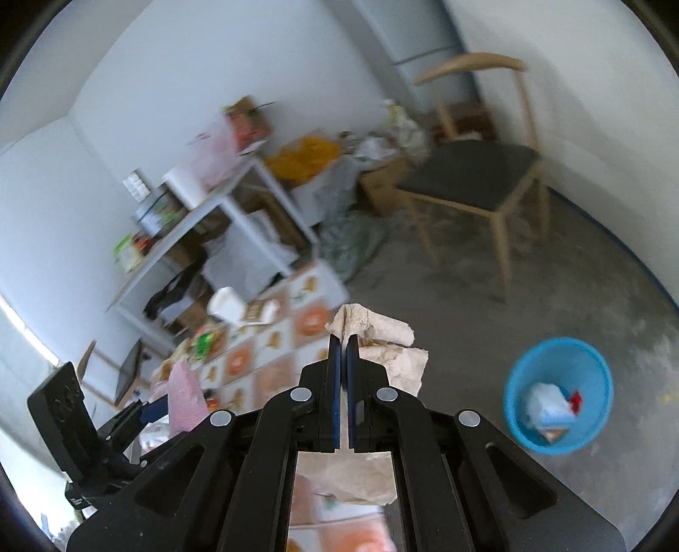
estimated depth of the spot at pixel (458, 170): 65 centimeters
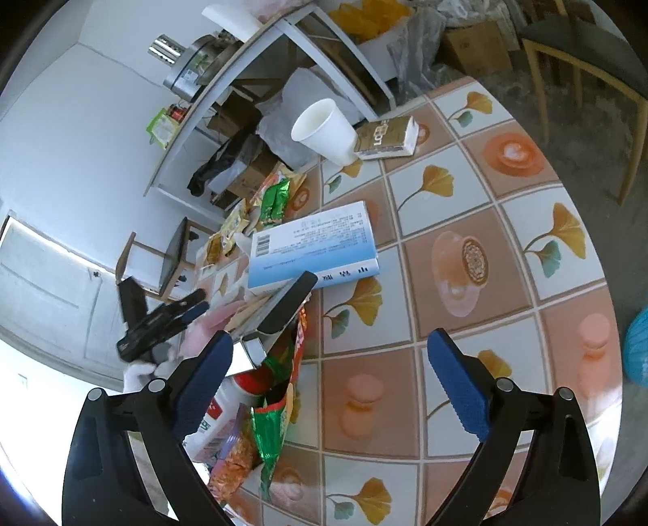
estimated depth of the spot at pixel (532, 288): 13 centimeters
